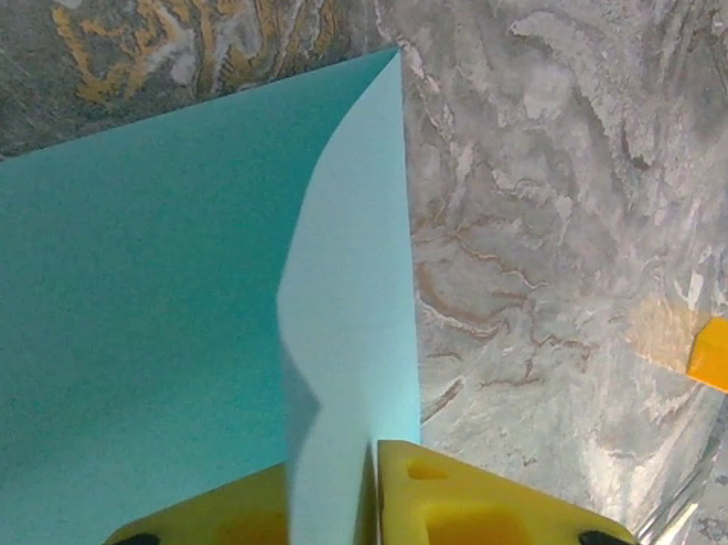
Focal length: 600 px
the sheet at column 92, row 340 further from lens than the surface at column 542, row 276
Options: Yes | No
No
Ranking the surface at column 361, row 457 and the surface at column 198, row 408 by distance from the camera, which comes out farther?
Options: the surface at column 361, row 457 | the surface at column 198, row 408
the surface at column 198, row 408
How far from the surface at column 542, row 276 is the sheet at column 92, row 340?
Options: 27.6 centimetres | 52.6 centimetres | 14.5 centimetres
14.5 centimetres
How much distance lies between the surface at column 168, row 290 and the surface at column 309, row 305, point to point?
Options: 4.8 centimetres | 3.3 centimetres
3.3 centimetres
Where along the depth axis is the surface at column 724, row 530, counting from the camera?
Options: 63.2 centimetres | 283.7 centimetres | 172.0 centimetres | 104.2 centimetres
63.2 centimetres
